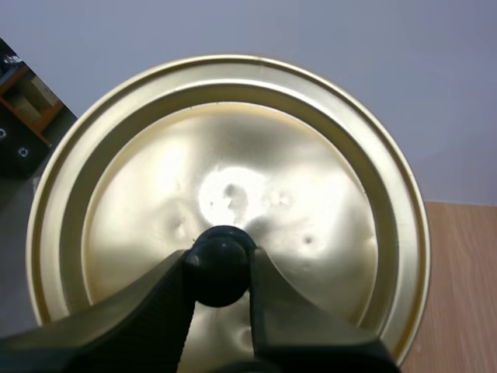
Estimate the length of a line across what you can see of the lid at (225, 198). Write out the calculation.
True size ≈ 18.6 cm
Opposite edges: (42, 178), (426, 221)
Apparent size = √((426 − 42)² + (221 − 178)²) = 386 px
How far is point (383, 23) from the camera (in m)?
0.248
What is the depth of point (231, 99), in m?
0.162
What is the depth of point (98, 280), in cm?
15.3
